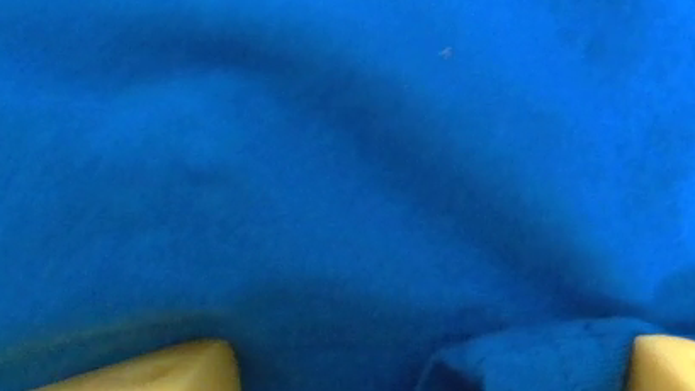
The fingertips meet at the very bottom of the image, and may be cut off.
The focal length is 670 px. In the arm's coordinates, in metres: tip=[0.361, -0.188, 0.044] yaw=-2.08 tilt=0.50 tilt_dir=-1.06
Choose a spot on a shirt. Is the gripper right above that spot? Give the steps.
Shirt: at (456, 102)
Where the gripper would land: (433, 371)
Gap right in the image ≈ 0.004 m
Gap up in the image ≈ 0.038 m
Image right, in the arm's axes = (cos(yaw), sin(yaw)) = (cos(-2.08), sin(-2.08)) = (-0.487, -0.873)
Image up, in the arm's axes = (-sin(yaw), cos(yaw)) = (0.873, -0.487)
Move = gap right × image right + gap up × image up = 0.004 × (-0.487, -0.873) + 0.038 × (0.873, -0.487) = (0.031, -0.022) m
New position = tip + move = (0.361, -0.188) + (0.031, -0.022) = (0.392, -0.210) m
Length of the move = √(0.031² + (-0.022)²) = 0.038 m
Lined up (within 0.02 m)? 0.038 ≥ 0.02, so no
